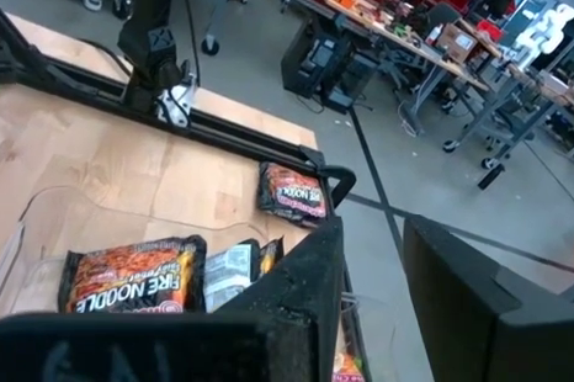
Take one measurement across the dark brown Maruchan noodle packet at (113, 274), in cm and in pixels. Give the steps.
Physical size ≈ 15.3 cm
Endpoints: (63, 274), (202, 274)
Size in the image = 202 - 63 = 139 px
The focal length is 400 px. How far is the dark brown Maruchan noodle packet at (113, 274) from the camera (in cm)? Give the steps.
Depth = focal length * physical size / size in the image = 400 * 15.3 / 139 = 44.0 cm
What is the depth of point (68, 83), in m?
0.63
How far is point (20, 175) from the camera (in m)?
0.50
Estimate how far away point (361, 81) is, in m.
3.23
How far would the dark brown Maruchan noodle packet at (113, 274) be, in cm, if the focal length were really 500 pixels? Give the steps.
Depth = focal length * physical size / size in the image = 500 * 15.3 / 139 = 55.0 cm
